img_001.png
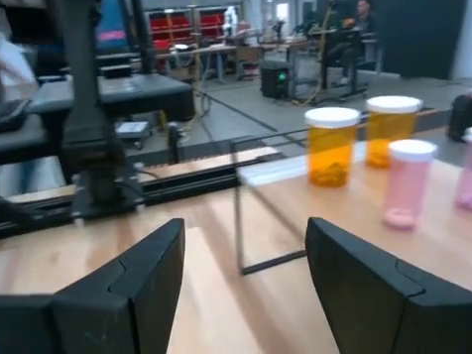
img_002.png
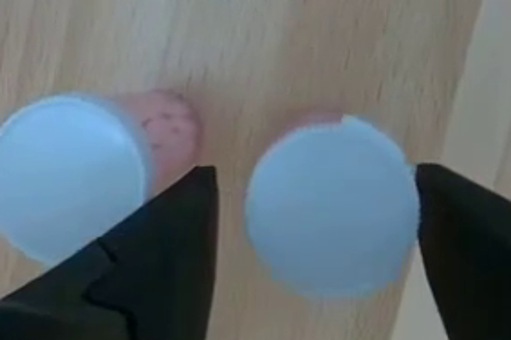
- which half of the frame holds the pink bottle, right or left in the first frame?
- right
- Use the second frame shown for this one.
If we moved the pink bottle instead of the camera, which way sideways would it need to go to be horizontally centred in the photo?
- left
